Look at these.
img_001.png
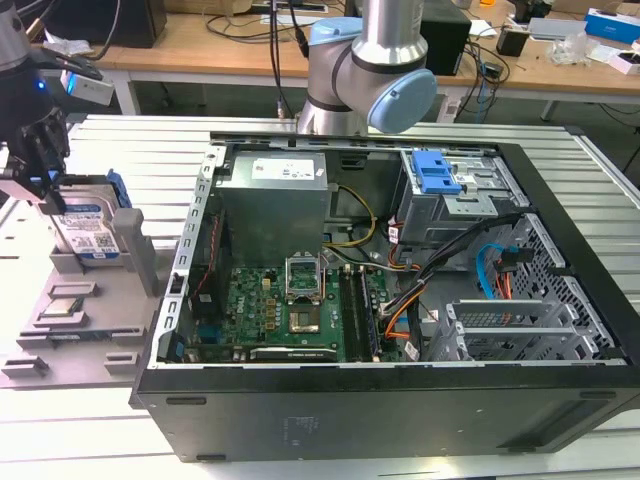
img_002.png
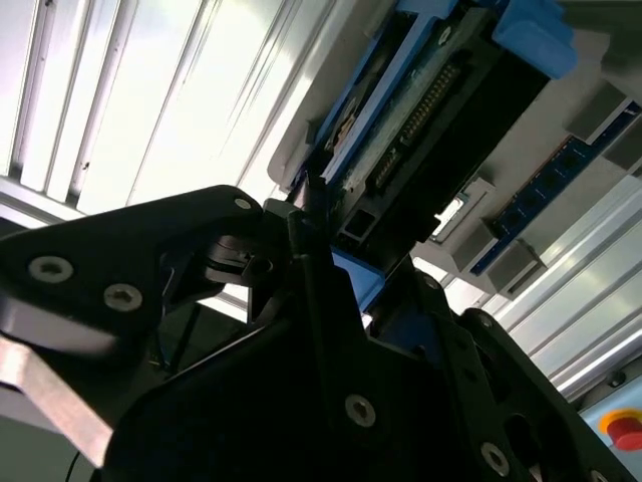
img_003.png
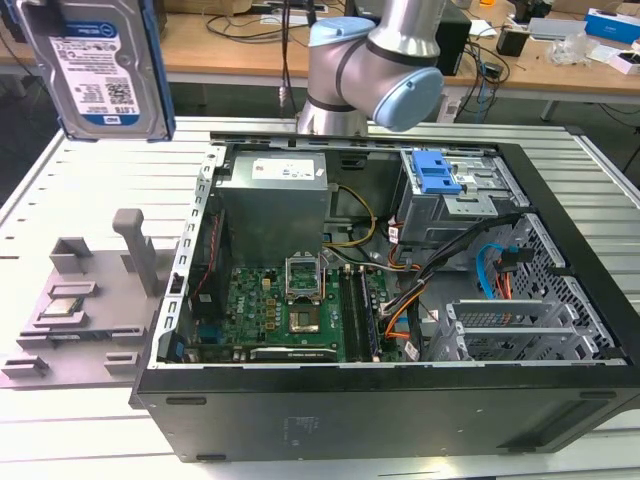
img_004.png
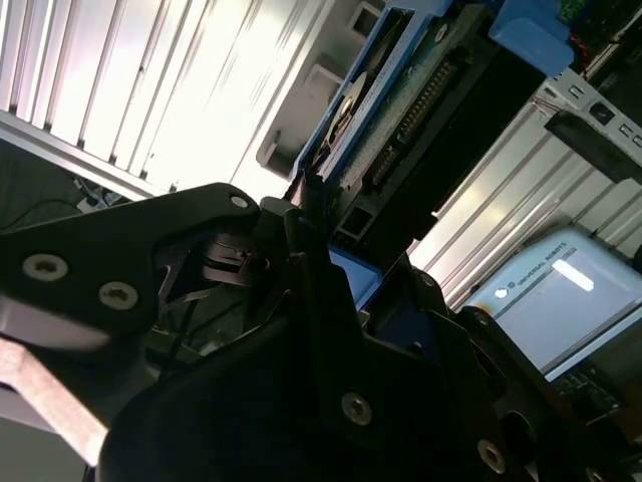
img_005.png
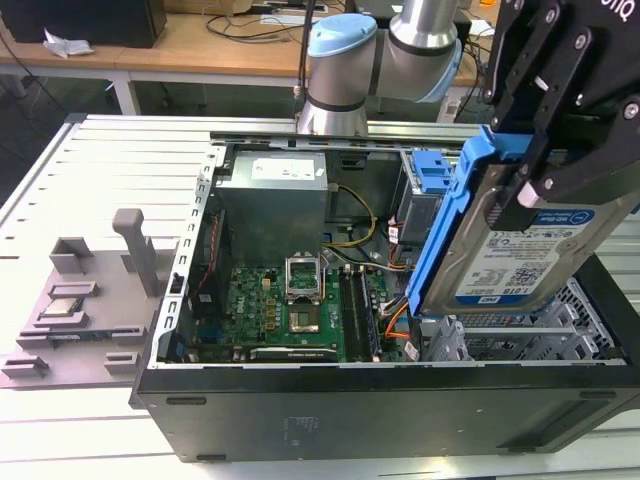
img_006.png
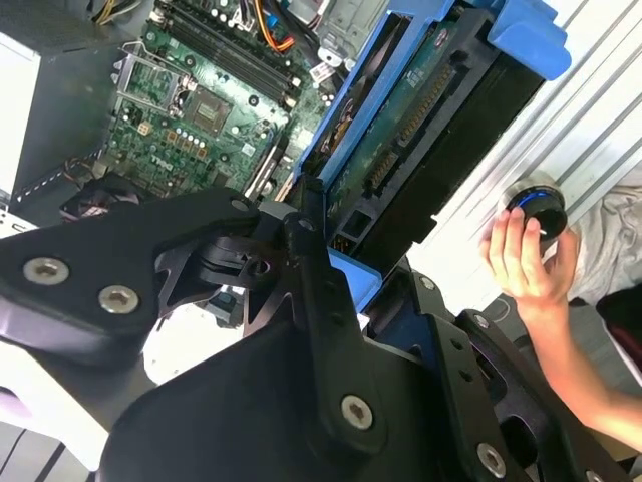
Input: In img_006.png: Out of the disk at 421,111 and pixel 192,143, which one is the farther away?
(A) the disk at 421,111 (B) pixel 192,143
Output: (B)
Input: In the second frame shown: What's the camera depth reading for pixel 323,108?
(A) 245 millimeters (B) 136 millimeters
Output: (A)
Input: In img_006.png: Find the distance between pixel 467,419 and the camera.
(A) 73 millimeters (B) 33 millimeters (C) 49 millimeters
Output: (A)
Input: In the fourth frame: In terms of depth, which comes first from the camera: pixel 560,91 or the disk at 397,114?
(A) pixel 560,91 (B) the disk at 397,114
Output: (B)
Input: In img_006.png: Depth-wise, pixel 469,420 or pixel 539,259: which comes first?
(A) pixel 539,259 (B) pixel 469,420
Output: (B)
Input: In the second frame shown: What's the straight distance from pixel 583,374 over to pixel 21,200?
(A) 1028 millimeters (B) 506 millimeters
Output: (B)
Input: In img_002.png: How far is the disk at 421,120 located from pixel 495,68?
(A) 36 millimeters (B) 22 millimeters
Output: (B)
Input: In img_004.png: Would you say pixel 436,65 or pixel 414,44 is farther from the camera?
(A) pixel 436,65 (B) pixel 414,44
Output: (B)
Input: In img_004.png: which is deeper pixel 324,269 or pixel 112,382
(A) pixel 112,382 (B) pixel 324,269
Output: (B)
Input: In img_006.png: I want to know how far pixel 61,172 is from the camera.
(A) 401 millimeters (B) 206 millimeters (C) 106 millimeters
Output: (A)
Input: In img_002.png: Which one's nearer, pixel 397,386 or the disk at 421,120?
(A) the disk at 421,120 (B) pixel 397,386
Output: (B)
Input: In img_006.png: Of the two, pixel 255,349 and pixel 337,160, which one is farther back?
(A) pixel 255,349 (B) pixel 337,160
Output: (B)
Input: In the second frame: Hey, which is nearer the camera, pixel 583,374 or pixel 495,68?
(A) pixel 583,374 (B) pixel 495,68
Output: (B)
